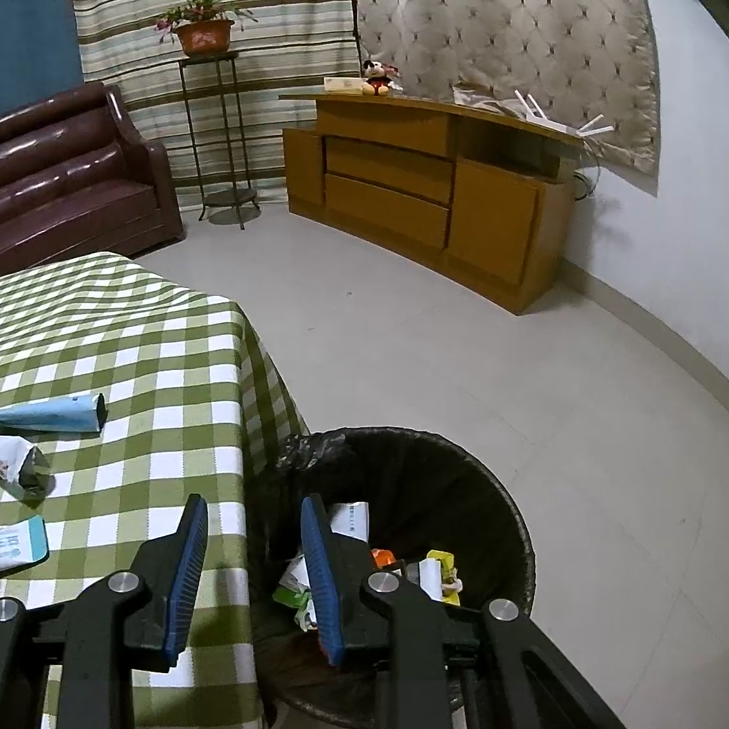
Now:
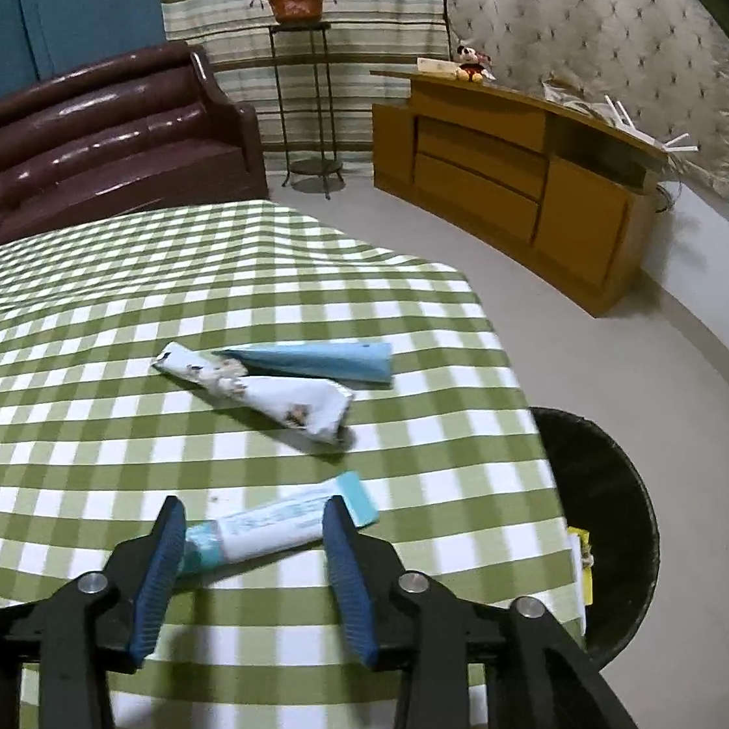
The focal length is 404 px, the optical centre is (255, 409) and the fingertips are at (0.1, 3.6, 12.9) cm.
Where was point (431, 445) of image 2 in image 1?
[109, 490]
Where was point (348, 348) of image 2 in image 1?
[64, 403]
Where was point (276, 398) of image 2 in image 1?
out of view
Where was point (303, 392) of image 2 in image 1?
[5, 448]
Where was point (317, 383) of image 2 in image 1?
[13, 440]
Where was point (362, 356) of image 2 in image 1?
[72, 409]
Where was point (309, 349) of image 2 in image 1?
[38, 407]
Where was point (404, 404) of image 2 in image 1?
[102, 450]
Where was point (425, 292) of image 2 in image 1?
[175, 332]
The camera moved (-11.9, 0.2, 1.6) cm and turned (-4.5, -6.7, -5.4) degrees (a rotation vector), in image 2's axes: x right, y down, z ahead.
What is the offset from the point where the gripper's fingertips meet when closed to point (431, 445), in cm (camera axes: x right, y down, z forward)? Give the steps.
In image 1: (109, 490)
Lens distortion: too large to triangulate
Depth ~ 15.6 cm
Right of the camera ~ 7.3 cm
Down from the camera ~ 1.5 cm
From the fingertips = (right, down, depth) - fingertips = (7.3, 1.5, 15.6) - (0.1, 3.6, 12.9) = (7.2, -2.1, 2.7) cm
Between the fingers? no
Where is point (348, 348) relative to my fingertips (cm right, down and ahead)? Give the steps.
In image 1: (64, 403)
Lens distortion: too large to triangulate
Depth ~ 18.7 cm
Right of the camera = (x - centre x) * depth / focal length = (348 - 255) * 18.7 / 404 = 4.3 cm
Down from the camera = (y - centre y) * depth / focal length = (348 - 409) * 18.7 / 404 = -2.8 cm
From the fingertips = (right, down, depth) - fingertips = (4.3, -2.8, 18.7) - (0.1, 3.6, 12.9) = (4.2, -6.4, 5.8) cm
Between the fingers? no
